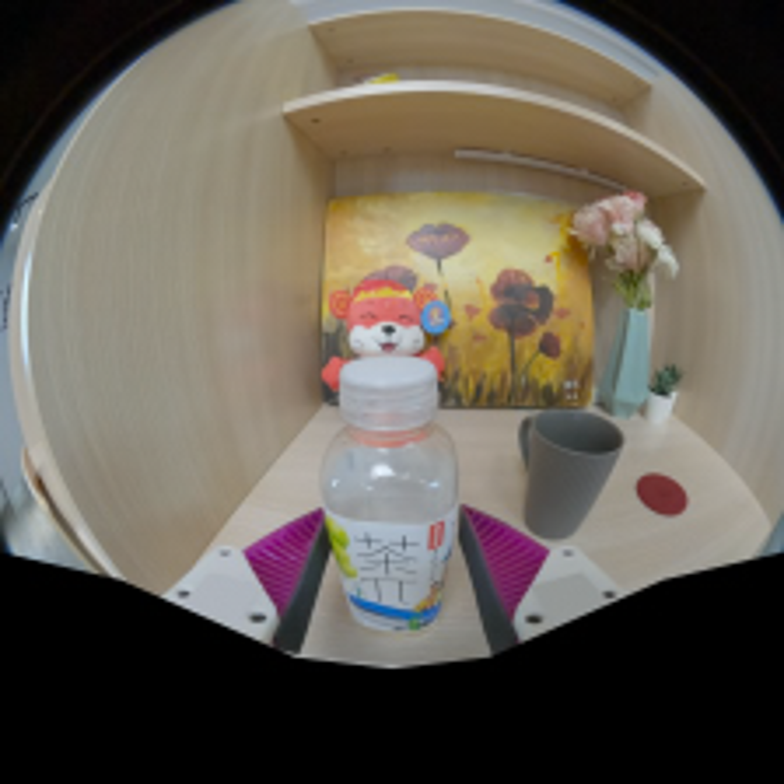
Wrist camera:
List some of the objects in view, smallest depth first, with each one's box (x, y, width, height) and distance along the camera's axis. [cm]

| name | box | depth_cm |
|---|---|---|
| gray mug | [518, 410, 105, 129] | 19.4 |
| pink and white flower | [570, 192, 109, 116] | 31.1 |
| red plush toy | [322, 280, 122, 112] | 42.3 |
| light blue vase | [598, 308, 53, 112] | 42.7 |
| yellow flower painting | [322, 192, 273, 218] | 47.9 |

